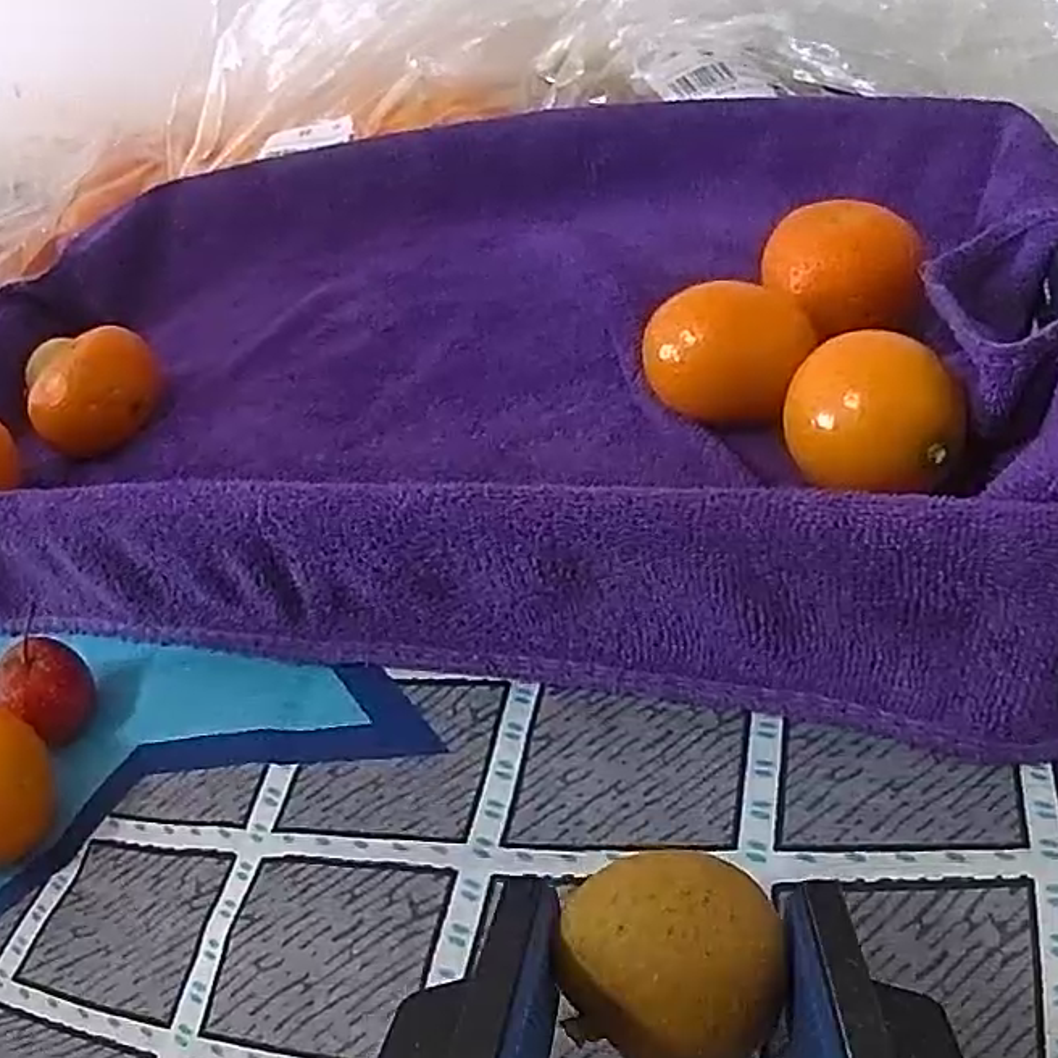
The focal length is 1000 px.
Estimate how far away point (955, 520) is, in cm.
13.3
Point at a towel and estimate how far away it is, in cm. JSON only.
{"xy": [413, 449], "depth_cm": 22.2}
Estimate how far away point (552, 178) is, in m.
0.302
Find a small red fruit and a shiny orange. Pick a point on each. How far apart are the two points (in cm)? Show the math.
Small red fruit: at (37, 674), depth ≈ 17.2 cm
Shiny orange: at (871, 405), depth ≈ 17.0 cm
Offset across the image ≈ 17.1 cm
Depth offset = 17.2 - 17.0 = 0.2 cm
Distance = sqrt(offset across the image^2 + depth offset^2) = sqrt(17.1^2 + 0.2^2) = 17.1 cm
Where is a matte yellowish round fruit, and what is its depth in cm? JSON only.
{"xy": [665, 952], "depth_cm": 10.5}
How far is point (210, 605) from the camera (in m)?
0.181
